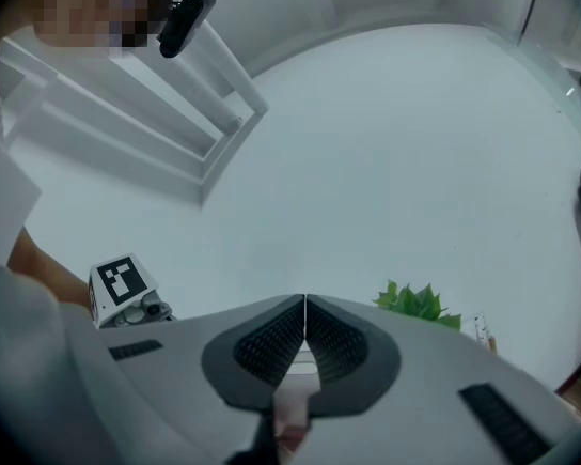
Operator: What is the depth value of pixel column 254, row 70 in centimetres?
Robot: 93.6 cm
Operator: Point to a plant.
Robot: column 419, row 305
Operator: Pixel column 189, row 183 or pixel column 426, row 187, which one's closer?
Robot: Pixel column 426, row 187
